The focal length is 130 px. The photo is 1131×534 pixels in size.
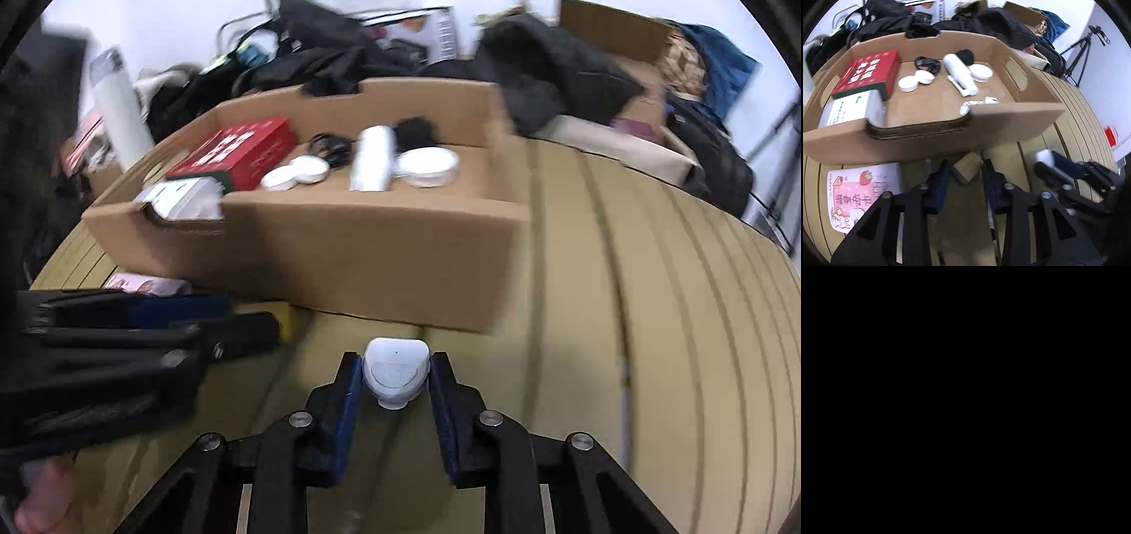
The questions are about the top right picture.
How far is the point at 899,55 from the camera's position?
0.616 ft

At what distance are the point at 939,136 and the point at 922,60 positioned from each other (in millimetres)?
176

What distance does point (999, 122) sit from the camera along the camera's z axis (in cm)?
9.5

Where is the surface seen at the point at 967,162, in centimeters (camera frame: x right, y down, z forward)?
(0.1, 3.2, 12.3)

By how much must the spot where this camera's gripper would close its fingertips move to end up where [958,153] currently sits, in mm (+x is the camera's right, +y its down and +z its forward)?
(-7, -10, 4)

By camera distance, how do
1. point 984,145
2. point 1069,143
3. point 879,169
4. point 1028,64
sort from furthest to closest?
point 1069,143 → point 1028,64 → point 984,145 → point 879,169

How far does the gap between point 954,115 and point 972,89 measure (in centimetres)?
4.8

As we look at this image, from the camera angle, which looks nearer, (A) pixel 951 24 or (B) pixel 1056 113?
(B) pixel 1056 113

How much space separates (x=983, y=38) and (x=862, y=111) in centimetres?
24.8

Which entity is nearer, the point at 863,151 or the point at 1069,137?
the point at 863,151

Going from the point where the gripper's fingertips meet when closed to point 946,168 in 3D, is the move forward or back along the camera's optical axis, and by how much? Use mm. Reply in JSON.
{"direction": "back", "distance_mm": 30}

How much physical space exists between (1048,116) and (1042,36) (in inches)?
33.26

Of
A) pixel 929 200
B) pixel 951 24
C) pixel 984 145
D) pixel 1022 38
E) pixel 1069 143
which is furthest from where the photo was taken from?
pixel 951 24

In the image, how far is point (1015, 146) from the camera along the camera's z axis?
159mm

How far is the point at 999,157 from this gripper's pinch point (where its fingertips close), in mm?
44

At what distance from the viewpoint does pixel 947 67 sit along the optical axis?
0.193 meters

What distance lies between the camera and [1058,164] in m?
0.117

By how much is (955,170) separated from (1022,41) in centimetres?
40.3

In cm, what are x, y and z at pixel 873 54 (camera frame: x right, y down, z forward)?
(-17.6, -14.6, 15.9)

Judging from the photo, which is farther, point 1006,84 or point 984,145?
point 1006,84

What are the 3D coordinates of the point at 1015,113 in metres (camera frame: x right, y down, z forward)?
(0.037, -0.013, 0.089)

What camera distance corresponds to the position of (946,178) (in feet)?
0.302

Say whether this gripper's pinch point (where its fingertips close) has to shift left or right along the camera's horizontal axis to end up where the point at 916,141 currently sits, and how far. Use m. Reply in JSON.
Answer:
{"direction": "left", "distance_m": 0.036}

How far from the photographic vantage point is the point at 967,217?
0.104 m

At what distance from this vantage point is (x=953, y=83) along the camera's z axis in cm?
18.7

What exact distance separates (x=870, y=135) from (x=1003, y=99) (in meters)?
0.188

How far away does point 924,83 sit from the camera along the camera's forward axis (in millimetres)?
175
